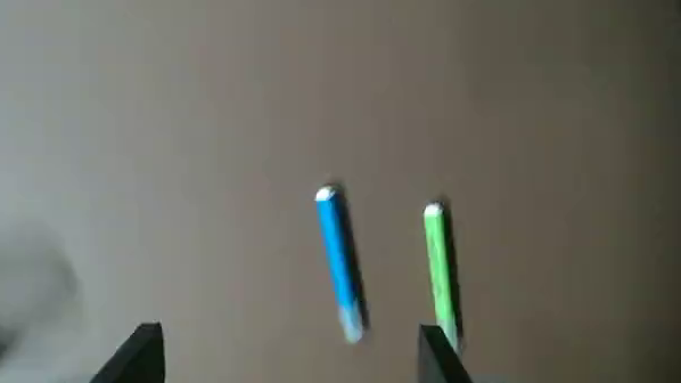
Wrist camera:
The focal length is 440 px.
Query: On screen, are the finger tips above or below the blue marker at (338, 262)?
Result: below
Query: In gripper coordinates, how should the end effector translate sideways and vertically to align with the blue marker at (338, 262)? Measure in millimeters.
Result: 25 millimeters right / 42 millimeters down
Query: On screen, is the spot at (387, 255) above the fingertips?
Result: yes
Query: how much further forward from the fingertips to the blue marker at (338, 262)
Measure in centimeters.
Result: 20.7 centimeters
